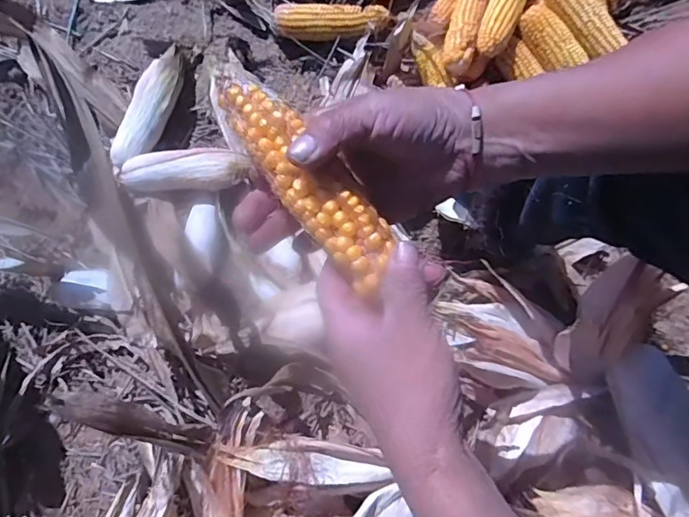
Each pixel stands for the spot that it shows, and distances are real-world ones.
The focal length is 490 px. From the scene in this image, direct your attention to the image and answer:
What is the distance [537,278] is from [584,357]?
128 millimetres

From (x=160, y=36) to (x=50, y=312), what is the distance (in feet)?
1.60

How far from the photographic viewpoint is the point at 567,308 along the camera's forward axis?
733mm

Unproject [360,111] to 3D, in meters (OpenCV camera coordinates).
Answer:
(0.008, -0.077, 0.256)

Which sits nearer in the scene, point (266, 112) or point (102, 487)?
point (266, 112)

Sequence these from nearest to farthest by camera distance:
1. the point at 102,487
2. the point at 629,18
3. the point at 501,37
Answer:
1. the point at 102,487
2. the point at 501,37
3. the point at 629,18

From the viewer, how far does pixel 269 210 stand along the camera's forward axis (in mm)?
301

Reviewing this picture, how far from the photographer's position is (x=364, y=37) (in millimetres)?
778

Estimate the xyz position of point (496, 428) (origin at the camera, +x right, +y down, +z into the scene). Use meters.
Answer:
(0.187, 0.211, 0.625)

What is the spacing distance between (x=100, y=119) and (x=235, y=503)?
2.003 ft

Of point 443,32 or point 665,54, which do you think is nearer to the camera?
point 665,54

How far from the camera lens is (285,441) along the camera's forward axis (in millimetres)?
484

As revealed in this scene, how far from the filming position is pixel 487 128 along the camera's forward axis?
0.916ft

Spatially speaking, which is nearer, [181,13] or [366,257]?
[366,257]

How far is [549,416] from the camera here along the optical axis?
2.217ft

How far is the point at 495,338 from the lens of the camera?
66.0 centimetres

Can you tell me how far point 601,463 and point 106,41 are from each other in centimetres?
97.6

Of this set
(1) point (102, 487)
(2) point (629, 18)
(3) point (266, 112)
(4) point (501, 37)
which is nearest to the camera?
(3) point (266, 112)

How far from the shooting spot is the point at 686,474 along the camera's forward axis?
597 mm

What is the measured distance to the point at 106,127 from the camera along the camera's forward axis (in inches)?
30.25

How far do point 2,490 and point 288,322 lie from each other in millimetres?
404

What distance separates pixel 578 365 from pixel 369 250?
512 mm

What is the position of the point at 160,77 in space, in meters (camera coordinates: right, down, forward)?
(-0.287, -0.282, 0.745)
